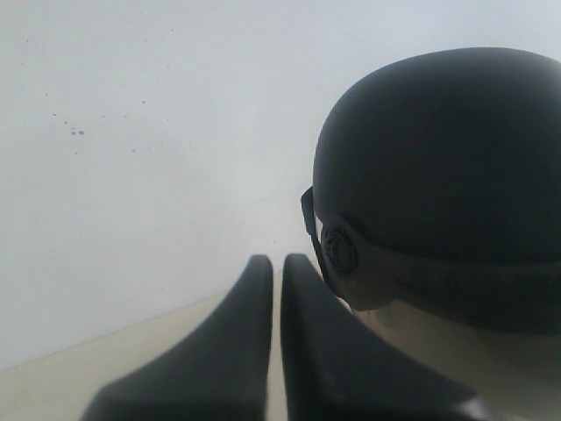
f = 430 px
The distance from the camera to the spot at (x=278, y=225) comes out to 763 mm.
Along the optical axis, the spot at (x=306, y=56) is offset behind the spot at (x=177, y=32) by 92 mm.
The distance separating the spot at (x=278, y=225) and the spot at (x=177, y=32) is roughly 354 mm.
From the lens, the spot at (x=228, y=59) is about 633 mm away.
